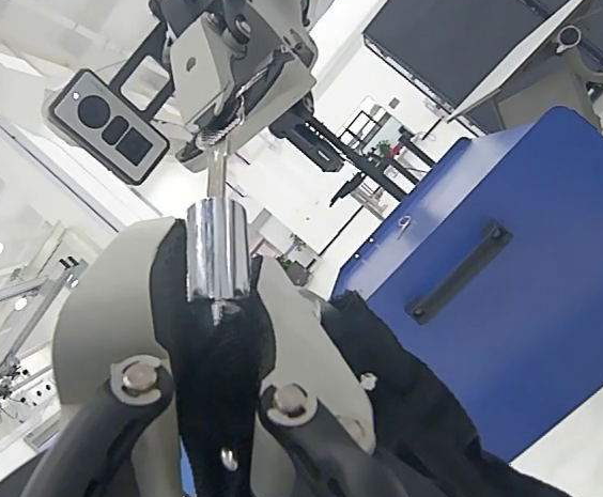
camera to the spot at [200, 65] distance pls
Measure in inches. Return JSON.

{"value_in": 7.4}

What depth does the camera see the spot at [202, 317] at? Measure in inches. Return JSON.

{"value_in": 4.5}

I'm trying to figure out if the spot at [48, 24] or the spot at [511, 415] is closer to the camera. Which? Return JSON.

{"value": "spot at [511, 415]"}

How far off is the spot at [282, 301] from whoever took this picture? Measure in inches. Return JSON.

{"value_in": 4.6}

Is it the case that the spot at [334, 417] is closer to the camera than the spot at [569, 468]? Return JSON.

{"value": true}

